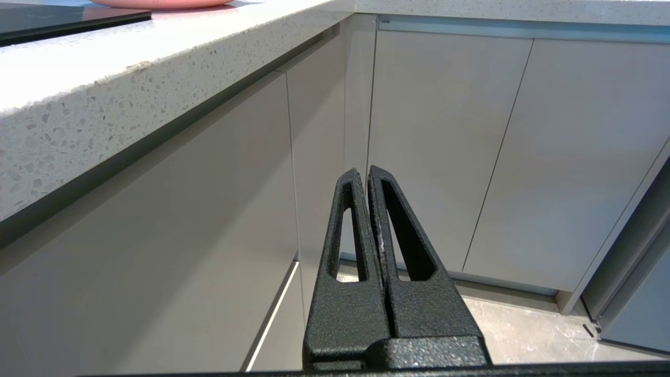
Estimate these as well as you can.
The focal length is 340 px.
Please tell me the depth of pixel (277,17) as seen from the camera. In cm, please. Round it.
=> 34 cm.
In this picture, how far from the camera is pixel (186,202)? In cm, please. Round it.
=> 28 cm.
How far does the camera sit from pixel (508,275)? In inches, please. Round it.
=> 39 in.
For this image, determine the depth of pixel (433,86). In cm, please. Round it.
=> 77 cm.
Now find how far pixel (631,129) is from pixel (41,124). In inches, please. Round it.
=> 38 in.
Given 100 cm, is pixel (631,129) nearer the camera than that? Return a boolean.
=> True
